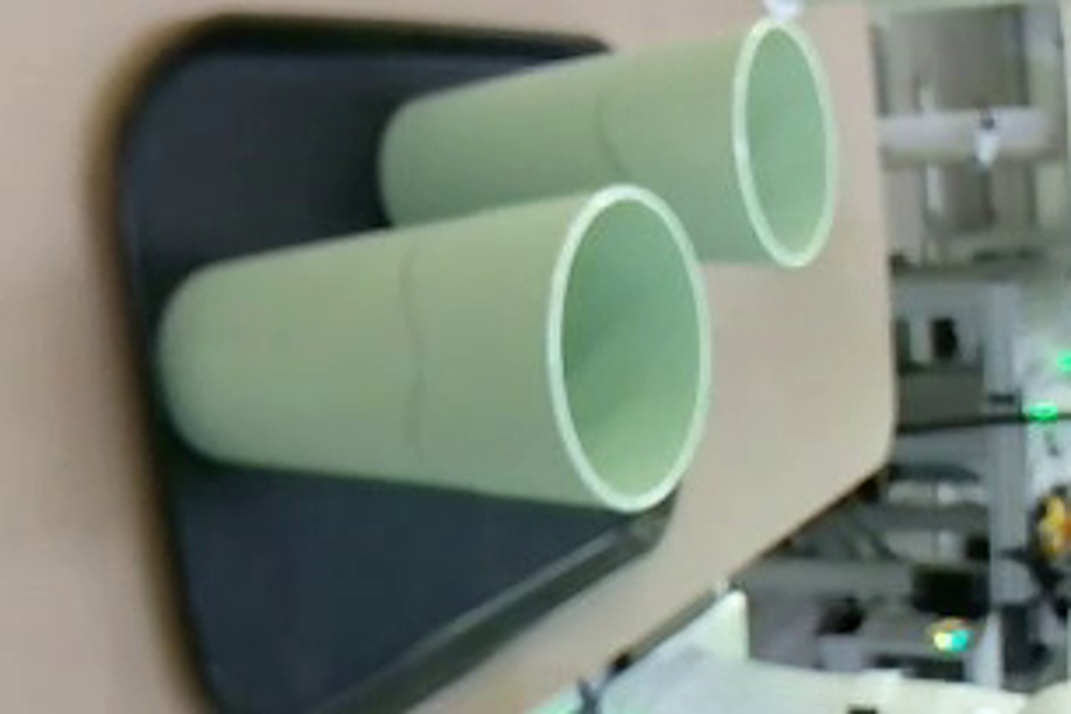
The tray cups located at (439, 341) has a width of 2.9 inches.
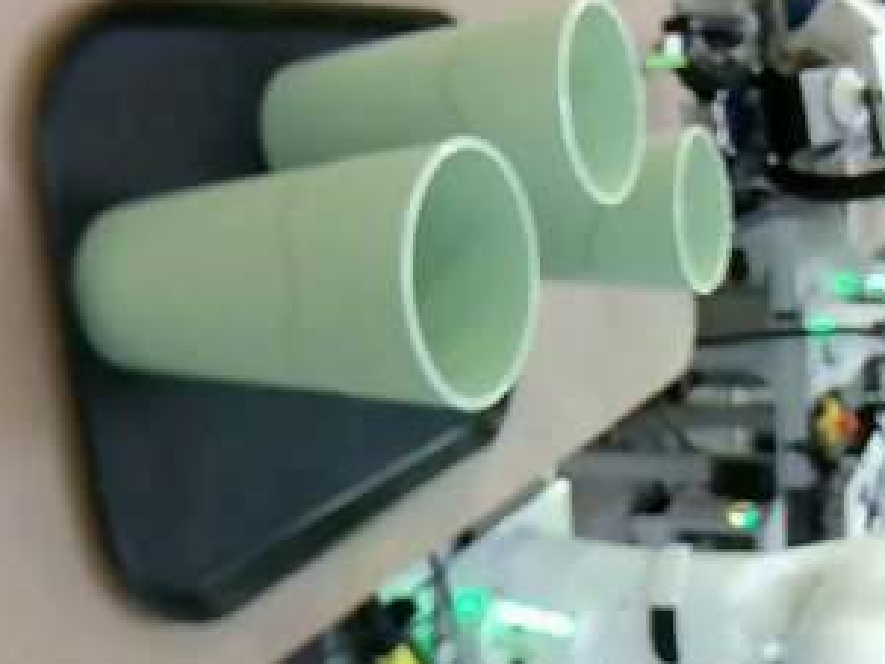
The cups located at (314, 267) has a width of 2.9 inches.
